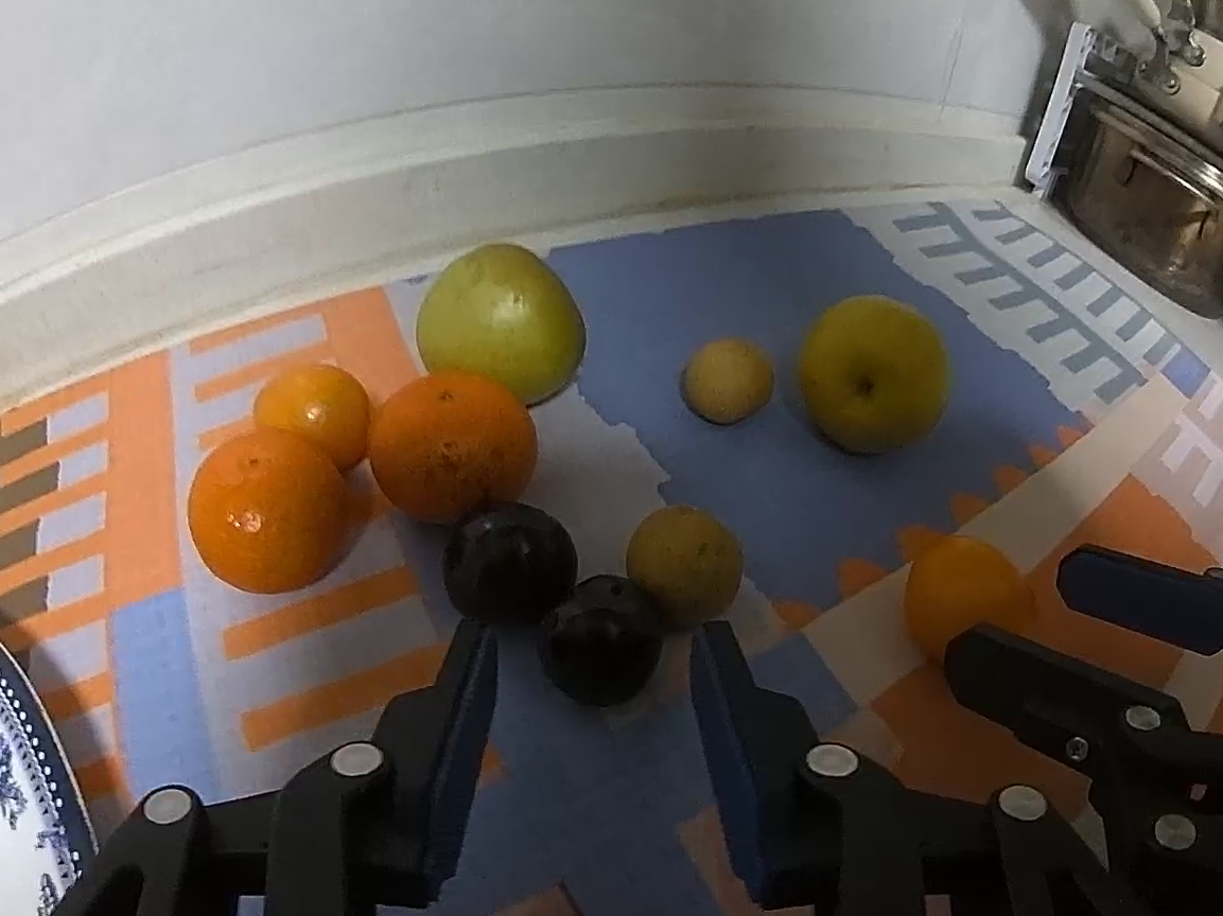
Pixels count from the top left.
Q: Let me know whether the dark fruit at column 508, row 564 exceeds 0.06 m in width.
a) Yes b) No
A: b
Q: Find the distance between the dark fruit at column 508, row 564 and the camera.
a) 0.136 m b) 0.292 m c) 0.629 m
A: a
